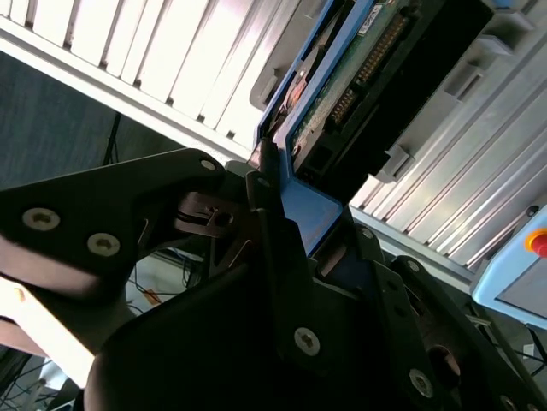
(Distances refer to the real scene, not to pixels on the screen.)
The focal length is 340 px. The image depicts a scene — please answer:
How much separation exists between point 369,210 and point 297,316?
41.0 centimetres

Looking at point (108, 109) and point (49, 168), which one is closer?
point (108, 109)

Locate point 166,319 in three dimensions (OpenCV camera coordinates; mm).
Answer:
(-20, 22, 63)

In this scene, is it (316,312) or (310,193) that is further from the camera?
(310,193)

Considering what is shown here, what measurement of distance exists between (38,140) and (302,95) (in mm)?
1433

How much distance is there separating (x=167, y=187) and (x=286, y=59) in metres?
0.310

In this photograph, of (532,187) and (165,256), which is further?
(165,256)

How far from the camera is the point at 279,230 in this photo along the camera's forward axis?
9.2 centimetres

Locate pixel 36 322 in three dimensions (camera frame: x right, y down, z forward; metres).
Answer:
(-0.048, 0.024, 0.067)

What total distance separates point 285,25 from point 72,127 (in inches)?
45.82

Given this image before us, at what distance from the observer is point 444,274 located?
51.3 cm

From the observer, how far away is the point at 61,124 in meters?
1.229

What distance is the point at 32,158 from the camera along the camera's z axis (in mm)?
1303

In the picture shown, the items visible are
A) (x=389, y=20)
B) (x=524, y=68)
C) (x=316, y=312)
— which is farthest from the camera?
(x=524, y=68)

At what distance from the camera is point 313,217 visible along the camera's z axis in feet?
0.442

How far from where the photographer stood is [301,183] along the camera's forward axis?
128 millimetres

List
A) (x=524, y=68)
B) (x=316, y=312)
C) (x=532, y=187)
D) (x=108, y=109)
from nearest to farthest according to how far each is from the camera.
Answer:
(x=316, y=312)
(x=524, y=68)
(x=532, y=187)
(x=108, y=109)

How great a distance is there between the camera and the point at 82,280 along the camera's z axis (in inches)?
2.53

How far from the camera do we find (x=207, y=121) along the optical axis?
402 millimetres

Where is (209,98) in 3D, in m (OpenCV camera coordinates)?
(-0.072, -0.121, 0.389)

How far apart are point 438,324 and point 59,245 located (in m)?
0.106

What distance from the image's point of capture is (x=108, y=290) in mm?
67

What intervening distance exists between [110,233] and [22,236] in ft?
0.050
